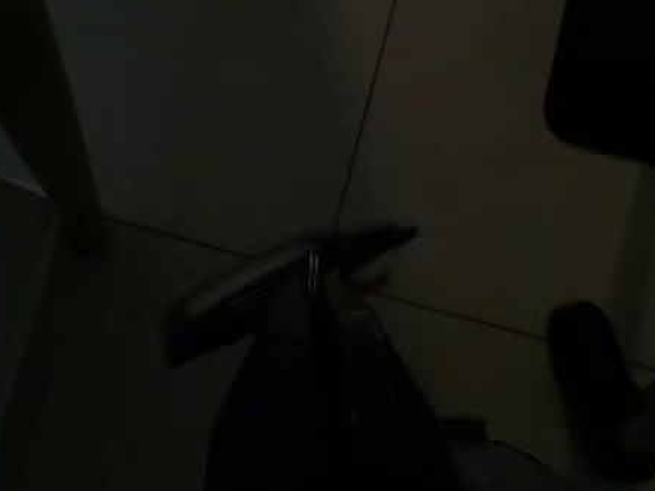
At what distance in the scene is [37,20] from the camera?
0.265 metres

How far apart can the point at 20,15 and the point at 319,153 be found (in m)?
0.445

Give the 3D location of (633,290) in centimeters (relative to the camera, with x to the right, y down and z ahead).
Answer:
(33.8, 5.0, 69.8)

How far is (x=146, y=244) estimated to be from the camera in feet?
2.123

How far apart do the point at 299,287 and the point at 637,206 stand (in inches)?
27.71

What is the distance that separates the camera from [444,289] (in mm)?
675

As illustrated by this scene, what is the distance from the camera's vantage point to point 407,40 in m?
0.703

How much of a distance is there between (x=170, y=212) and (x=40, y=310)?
0.176 metres

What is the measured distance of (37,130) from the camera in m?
0.334

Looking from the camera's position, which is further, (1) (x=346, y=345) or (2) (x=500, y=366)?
(2) (x=500, y=366)

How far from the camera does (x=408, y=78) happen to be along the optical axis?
2.290 ft

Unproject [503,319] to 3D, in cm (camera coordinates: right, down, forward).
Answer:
(19.1, 8.1, 67.9)

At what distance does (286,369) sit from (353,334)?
1.1 cm

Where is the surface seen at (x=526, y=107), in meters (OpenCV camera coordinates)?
(0.227, -0.159, 0.708)

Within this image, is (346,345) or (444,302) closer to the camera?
(346,345)

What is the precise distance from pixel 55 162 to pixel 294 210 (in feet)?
1.038

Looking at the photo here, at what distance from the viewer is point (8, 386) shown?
56.4 centimetres

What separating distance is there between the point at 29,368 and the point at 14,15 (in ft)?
1.562

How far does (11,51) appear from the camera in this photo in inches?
10.34

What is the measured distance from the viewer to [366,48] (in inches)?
27.38

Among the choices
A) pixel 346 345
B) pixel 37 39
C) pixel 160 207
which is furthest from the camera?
pixel 160 207

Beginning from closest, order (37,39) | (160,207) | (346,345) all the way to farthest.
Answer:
(346,345) → (37,39) → (160,207)
